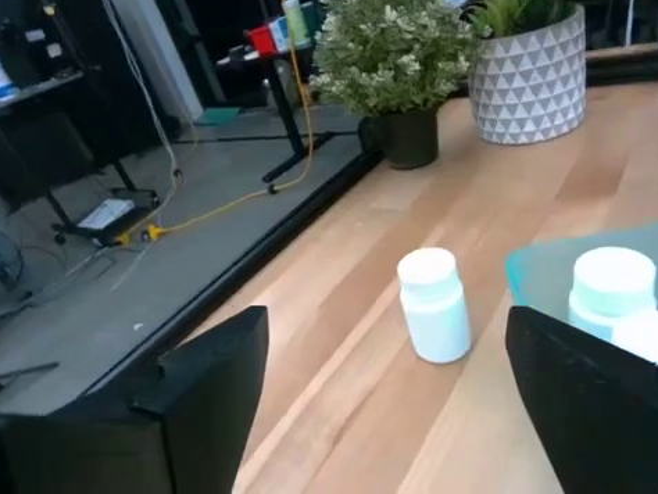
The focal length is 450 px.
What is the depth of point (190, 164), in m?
3.829
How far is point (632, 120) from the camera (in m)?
0.502
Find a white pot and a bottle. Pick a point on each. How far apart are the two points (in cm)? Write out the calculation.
White pot: pixel (528, 82), depth ≈ 48.4 cm
Bottle: pixel (432, 290), depth ≈ 26.6 cm
Offset across the image ≈ 25.5 cm
Depth offset = 48.4 − 26.6 = 21.8 cm
Total distance = √(offset across the image² + depth offset²) = √(25.5² + 21.8²) = 33.5 cm
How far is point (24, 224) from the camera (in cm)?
339.0
